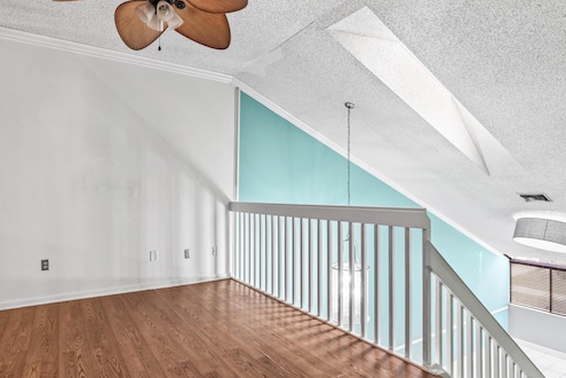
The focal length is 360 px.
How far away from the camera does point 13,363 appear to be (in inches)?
85.1

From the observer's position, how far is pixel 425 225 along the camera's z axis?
209 cm

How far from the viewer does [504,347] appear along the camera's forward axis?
2.45 metres

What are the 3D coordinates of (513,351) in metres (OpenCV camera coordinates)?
(1.62, 1.14, 2.54)

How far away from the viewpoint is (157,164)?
3843 mm

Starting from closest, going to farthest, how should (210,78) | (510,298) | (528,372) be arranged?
(528,372), (210,78), (510,298)

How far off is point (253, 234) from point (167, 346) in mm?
1708

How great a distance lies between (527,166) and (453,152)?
2.30ft

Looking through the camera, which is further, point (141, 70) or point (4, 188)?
point (141, 70)

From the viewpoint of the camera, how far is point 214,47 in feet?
8.17

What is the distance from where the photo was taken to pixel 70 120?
11.1 feet

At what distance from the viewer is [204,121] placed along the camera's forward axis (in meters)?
4.15

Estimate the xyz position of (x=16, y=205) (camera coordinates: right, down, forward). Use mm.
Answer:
(-2358, 146, 3139)

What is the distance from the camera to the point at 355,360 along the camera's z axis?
2.25m

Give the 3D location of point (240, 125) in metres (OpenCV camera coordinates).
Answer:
(-0.53, -0.79, 4.45)

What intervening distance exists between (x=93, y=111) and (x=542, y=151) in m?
4.24

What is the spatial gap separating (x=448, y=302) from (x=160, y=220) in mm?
2903

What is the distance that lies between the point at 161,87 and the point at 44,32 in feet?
3.68

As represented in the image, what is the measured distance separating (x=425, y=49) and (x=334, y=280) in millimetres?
2005

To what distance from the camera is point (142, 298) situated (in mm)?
3449

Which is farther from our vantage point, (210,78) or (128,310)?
(210,78)

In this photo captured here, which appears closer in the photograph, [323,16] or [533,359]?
[323,16]

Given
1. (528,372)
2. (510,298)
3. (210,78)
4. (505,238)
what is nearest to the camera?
(528,372)
